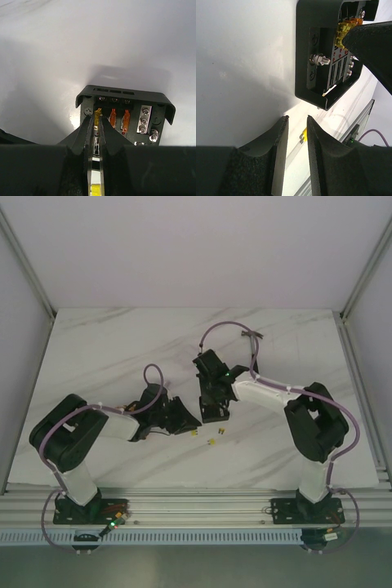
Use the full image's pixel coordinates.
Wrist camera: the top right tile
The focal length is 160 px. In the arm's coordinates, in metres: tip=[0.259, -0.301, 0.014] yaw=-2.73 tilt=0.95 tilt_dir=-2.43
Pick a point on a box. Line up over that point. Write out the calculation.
Box: at (310, 49)
Spot straight below the gripper: (283, 114)
Offset right in the picture ~ 0.018 m
Offset up in the picture ~ 0.061 m
Picture right, in the arm's axes = (cos(yaw), sin(yaw)) = (cos(-2.73), sin(-2.73)) = (-0.916, -0.400)
Picture up, in the arm's axes = (-sin(yaw), cos(yaw)) = (0.400, -0.916)
Move = offset right * picture right + offset up * picture up = 0.018 * (-0.916, -0.400) + 0.061 * (0.400, -0.916) = (0.008, -0.063) m
Target = tip + move = (0.259, -0.301) + (0.008, -0.063) = (0.267, -0.364) m
Distance to move = sqrt(0.008**2 + (-0.063)**2) = 0.064 m
Already lined up (within 0.02 m)? 0.064 >= 0.02, so no
